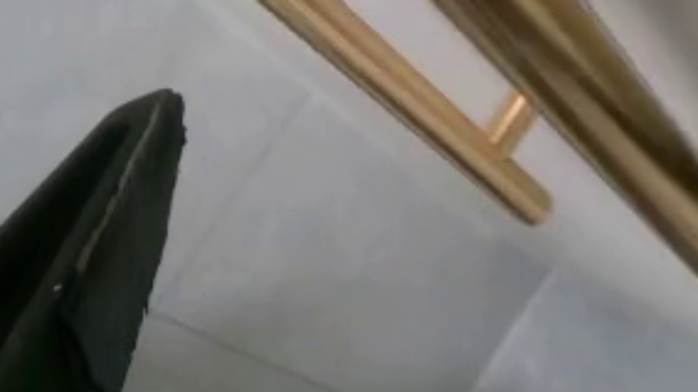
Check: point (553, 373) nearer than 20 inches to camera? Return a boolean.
False
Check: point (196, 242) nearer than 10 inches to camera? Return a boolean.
False
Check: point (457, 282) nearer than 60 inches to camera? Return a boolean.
True
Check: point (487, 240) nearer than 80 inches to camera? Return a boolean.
True
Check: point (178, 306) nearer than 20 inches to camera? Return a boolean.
False
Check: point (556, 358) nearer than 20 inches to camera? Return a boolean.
False
